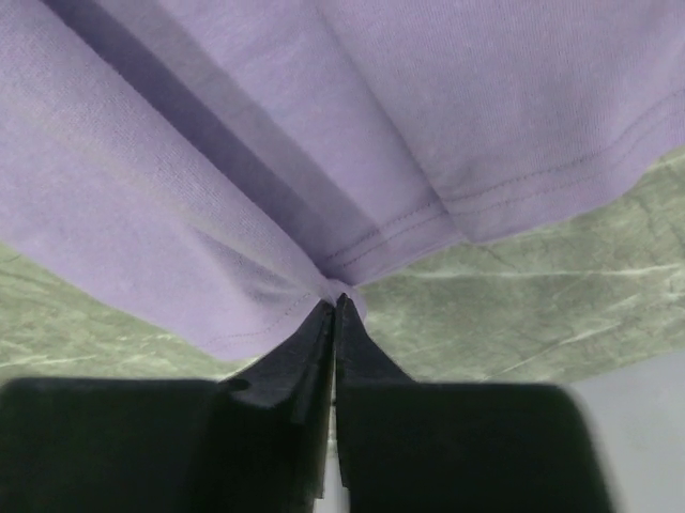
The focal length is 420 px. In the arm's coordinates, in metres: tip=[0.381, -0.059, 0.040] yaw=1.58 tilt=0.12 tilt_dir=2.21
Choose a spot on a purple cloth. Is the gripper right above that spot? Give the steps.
Purple cloth: pixel (219, 165)
Going straight down, the gripper lands at: (332, 269)
Gap right in the image: about -0.034 m
Gap up in the image: about 0.045 m
Image right, in the arm's axes = (cos(yaw), sin(yaw)) = (cos(1.58), sin(1.58)) = (-0.009, 1.000)
Image up, in the arm's axes = (-sin(yaw), cos(yaw)) = (-1.000, -0.009)
Move = gap right * image right + gap up * image up = -0.034 * (-0.009, 1.000) + 0.045 * (-1.000, -0.009) = (-0.045, -0.034) m
Target = tip + move = (0.381, -0.059) + (-0.045, -0.034) = (0.336, -0.093) m
Length of the move = sqrt((-0.045)^2 + (-0.034)^2) = 0.056 m
Lined up (within 0.02 m)? 0.056 >= 0.02, so no
